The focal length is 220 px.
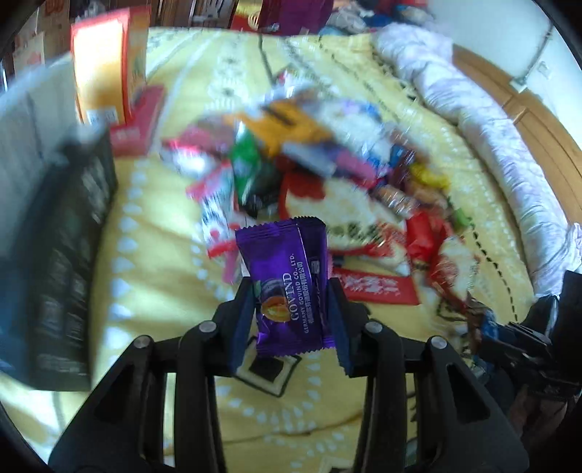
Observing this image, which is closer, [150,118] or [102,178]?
[102,178]

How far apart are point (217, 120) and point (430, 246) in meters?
0.28

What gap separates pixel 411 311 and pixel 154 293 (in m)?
0.21

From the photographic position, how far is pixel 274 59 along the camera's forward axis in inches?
19.99

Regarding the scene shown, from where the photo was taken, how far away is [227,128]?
19.6cm

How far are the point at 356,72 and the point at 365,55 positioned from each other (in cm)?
42.9

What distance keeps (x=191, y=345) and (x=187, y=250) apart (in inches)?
4.12

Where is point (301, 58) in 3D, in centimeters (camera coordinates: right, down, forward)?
(4.8, -60.2, 60.4)

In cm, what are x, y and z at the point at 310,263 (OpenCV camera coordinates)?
(1.2, 1.6, 11.2)

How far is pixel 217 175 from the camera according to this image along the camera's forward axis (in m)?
0.17

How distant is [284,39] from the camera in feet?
2.57

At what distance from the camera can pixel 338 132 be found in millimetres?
208

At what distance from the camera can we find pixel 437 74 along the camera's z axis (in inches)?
21.29

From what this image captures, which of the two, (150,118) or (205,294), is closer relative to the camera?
(205,294)

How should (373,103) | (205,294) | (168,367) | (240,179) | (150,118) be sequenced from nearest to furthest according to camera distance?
1. (168,367)
2. (205,294)
3. (240,179)
4. (150,118)
5. (373,103)

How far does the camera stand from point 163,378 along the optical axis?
0.195ft

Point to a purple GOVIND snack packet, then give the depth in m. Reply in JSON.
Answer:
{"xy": [289, 282], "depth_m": 0.111}

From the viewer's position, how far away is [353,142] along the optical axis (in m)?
0.21
